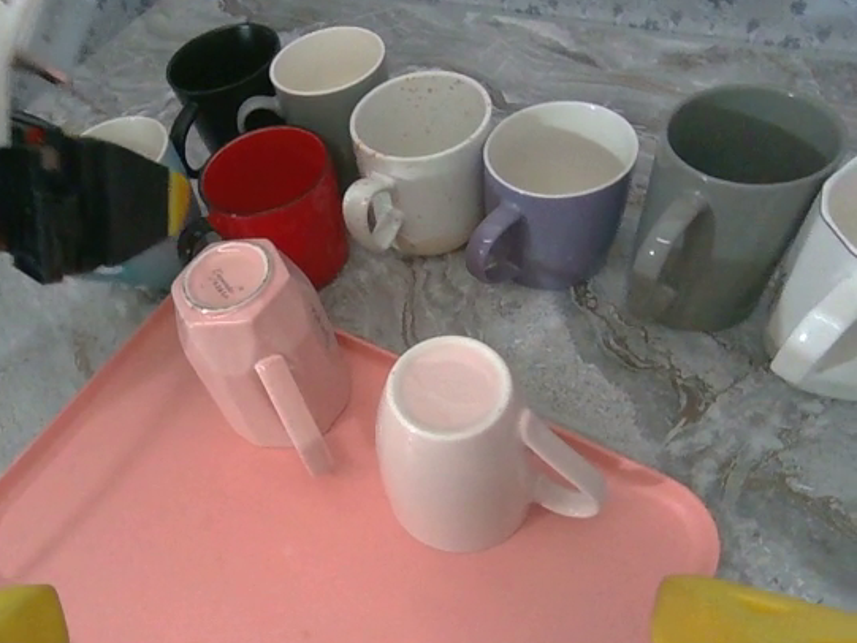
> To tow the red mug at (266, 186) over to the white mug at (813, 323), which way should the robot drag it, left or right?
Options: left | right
right
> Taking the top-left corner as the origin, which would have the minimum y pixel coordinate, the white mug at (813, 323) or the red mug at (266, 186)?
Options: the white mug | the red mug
the red mug
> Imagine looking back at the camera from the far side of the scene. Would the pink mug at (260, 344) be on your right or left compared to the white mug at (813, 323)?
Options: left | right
right
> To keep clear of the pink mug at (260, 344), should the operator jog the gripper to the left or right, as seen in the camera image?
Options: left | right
right
